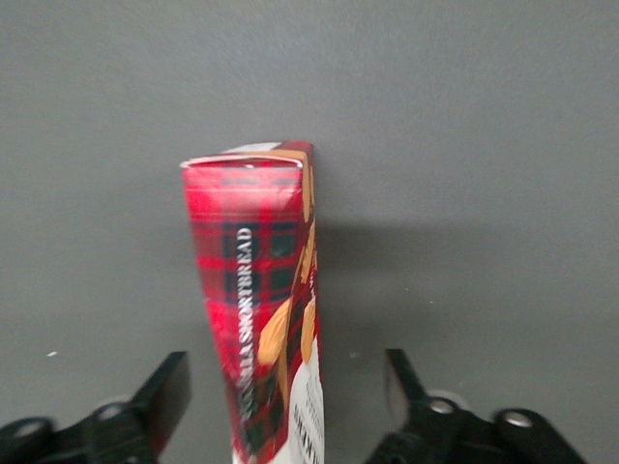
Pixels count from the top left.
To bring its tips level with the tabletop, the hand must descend 8.9 cm.
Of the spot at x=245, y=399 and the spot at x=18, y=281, the spot at x=18, y=281 is lower.
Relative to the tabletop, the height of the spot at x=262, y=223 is 10.3 cm.
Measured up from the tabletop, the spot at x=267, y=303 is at 10.4 cm.
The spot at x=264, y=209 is 10.2 cm above the tabletop.
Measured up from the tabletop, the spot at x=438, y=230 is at 0.0 cm.
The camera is 23.1 cm above the tabletop.
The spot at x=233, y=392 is 10.6 cm above the tabletop.
